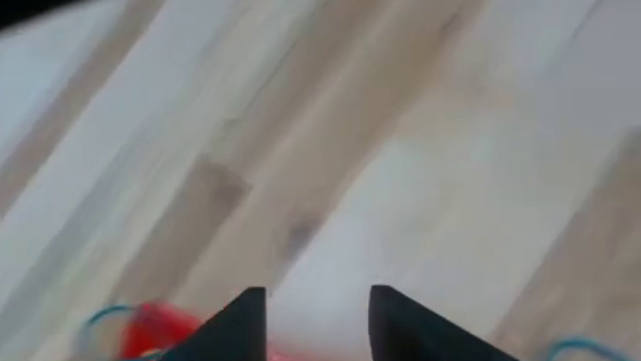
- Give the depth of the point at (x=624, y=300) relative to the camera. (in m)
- Approximately 0.201 m.
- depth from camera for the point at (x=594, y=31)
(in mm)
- Approximately 244 mm.
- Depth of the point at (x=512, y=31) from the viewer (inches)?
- Approximately 10.0 in.
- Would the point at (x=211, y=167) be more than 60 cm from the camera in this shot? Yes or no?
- No.
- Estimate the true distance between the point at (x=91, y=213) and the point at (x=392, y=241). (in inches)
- Approximately 6.8 in.
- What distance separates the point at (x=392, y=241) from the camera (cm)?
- Approximately 23.1 cm.
